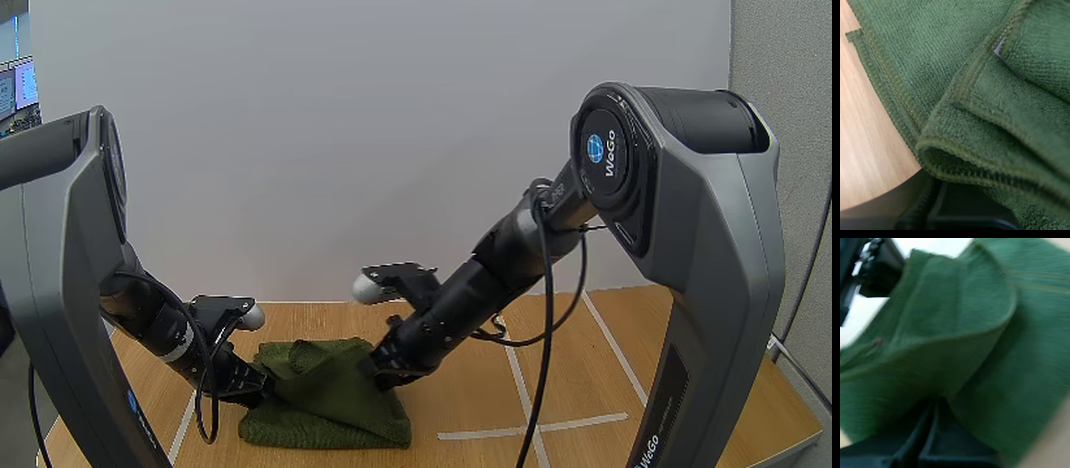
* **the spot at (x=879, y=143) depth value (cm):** 12
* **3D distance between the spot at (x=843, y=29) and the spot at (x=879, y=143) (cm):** 8
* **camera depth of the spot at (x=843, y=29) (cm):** 13
